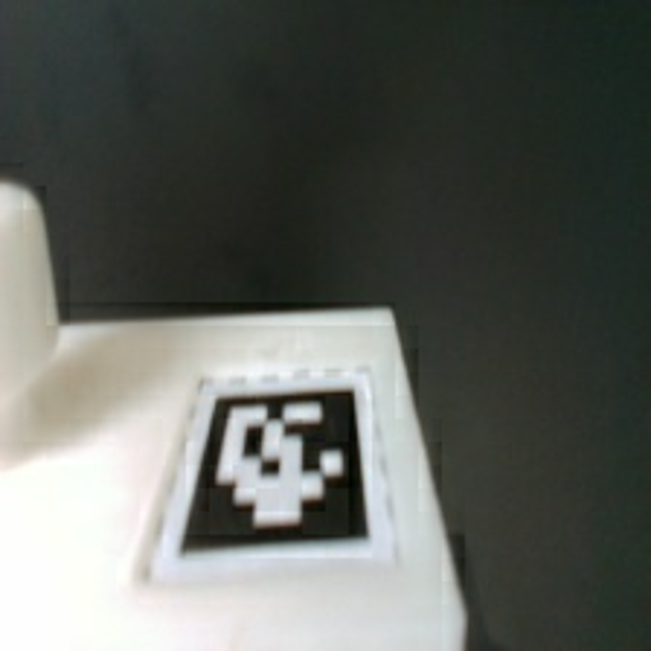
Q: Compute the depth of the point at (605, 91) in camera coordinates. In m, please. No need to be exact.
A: 0.12
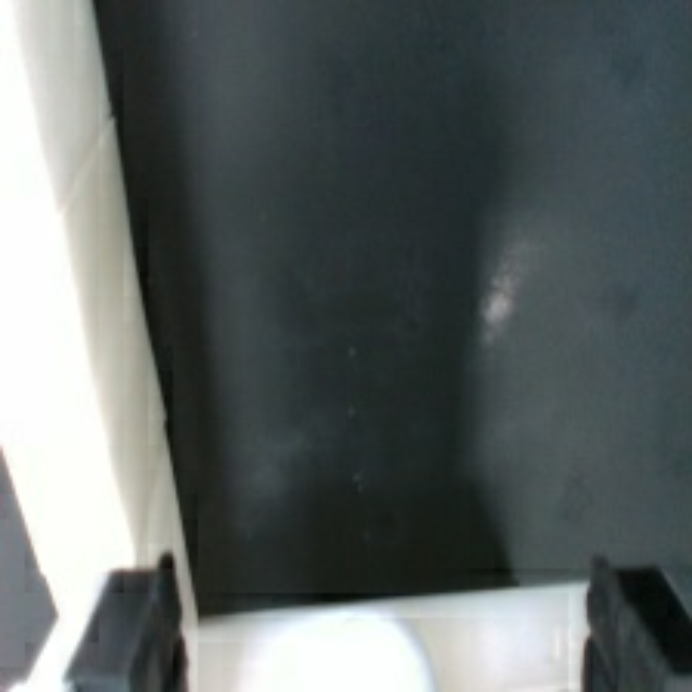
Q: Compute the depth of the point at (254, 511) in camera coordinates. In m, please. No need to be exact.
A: 0.16
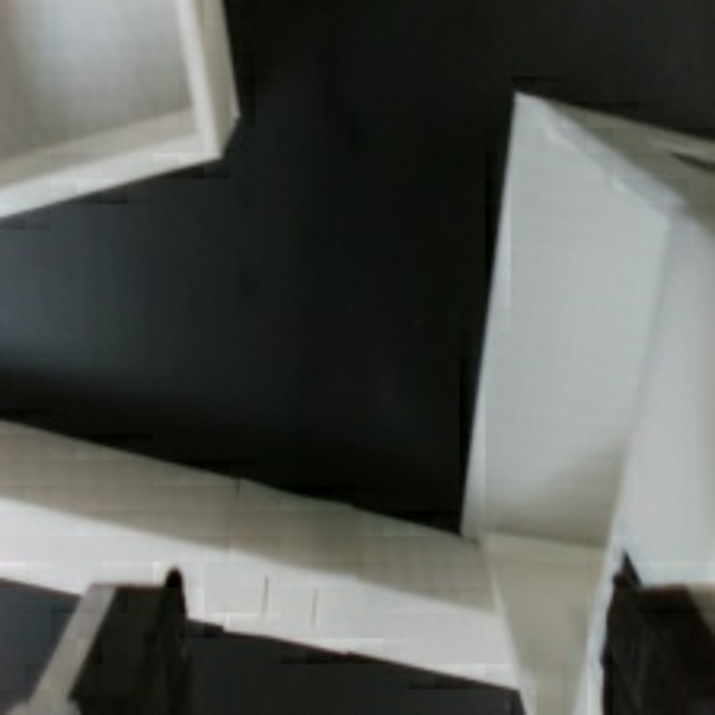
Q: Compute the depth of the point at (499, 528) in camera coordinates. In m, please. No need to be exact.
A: 0.24
